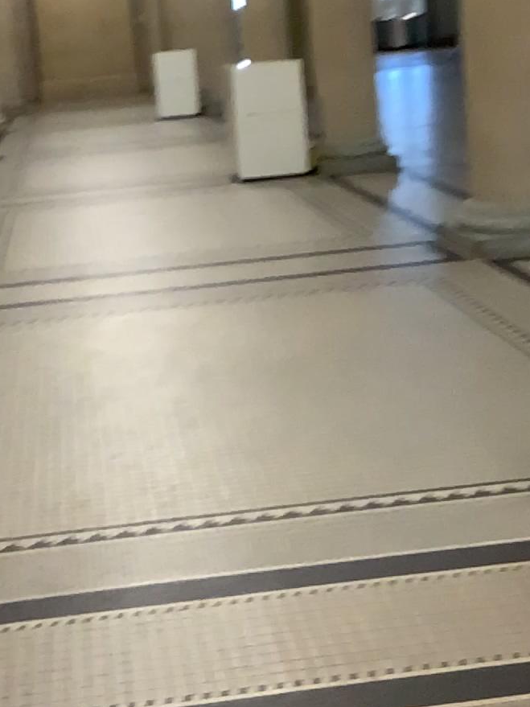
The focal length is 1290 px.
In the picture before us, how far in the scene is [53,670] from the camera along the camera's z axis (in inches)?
115

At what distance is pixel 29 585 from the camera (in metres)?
3.35

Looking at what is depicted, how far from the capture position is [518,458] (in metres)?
4.01

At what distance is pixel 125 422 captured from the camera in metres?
4.57

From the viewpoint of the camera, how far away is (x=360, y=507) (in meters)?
3.73

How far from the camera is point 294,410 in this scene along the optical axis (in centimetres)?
458

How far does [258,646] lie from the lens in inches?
117

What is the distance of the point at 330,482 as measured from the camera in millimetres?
3914
